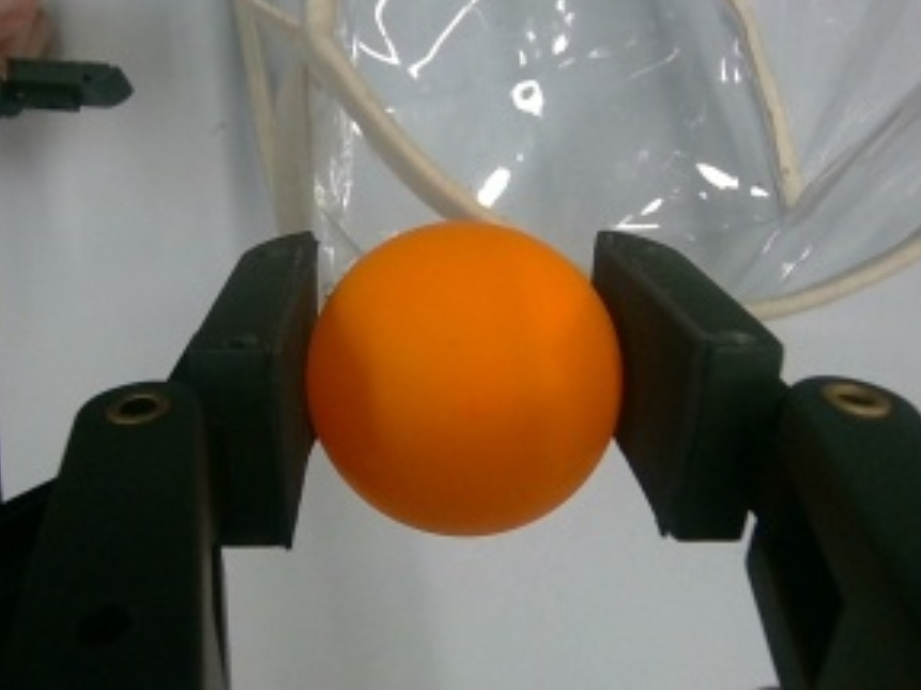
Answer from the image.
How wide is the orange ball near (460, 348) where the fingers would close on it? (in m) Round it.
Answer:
About 0.04 m
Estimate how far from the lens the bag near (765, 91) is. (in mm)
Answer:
About 330 mm
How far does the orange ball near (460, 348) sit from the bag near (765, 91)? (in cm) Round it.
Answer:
About 31 cm
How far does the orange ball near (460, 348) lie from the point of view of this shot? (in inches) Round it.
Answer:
About 3 in
